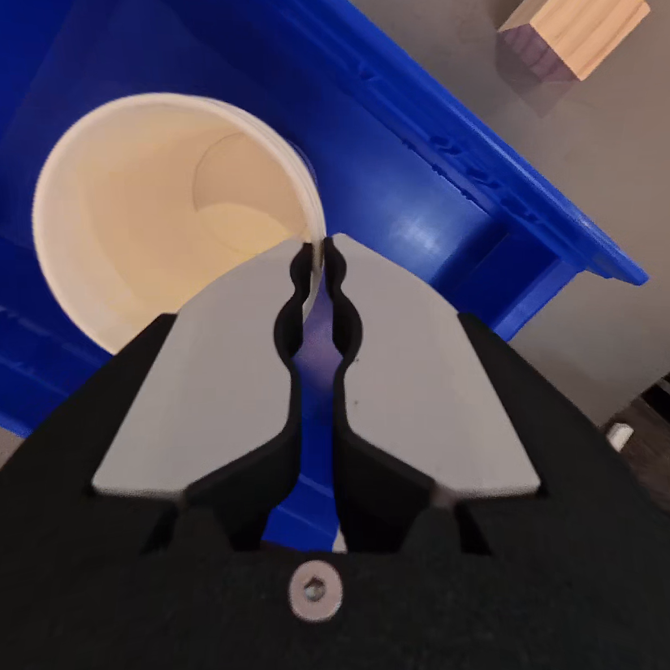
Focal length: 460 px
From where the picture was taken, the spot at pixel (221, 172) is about 6.6 inches away.
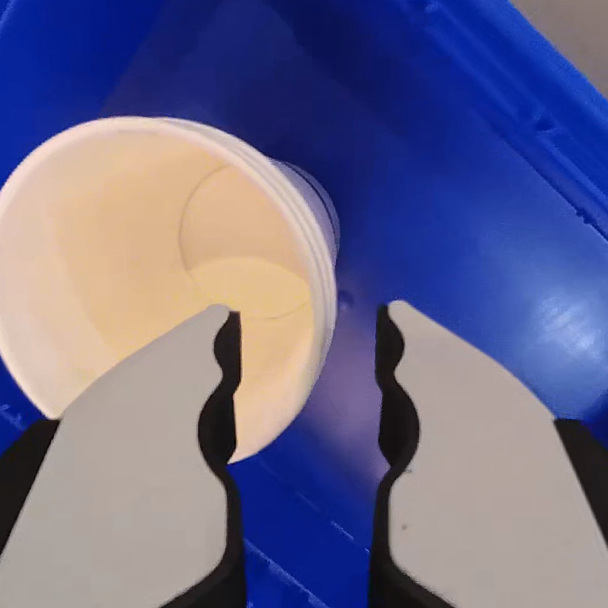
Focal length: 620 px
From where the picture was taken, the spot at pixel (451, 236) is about 10.2 inches away.
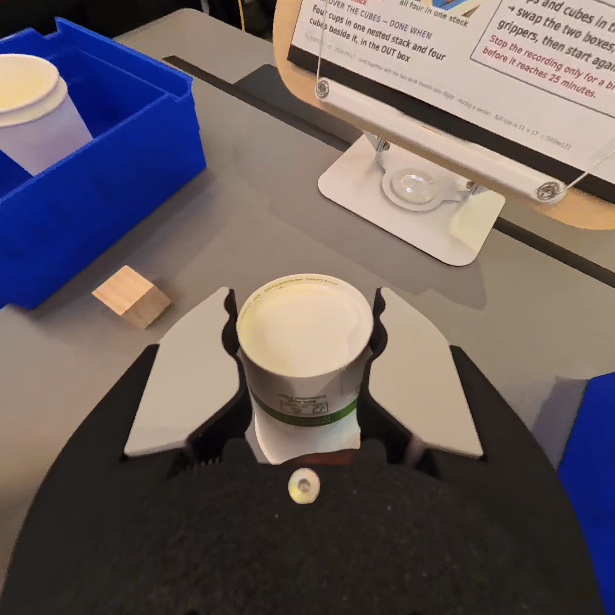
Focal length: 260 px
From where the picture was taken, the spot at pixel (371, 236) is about 12.8 inches away.
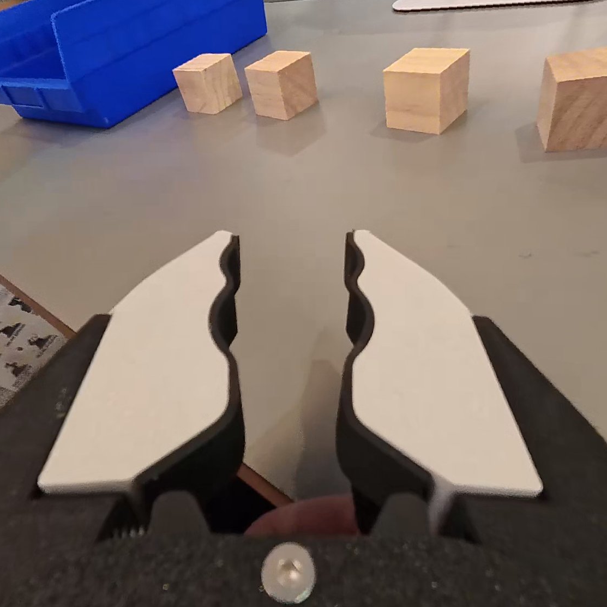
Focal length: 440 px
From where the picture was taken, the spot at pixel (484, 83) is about 12.2 inches away.
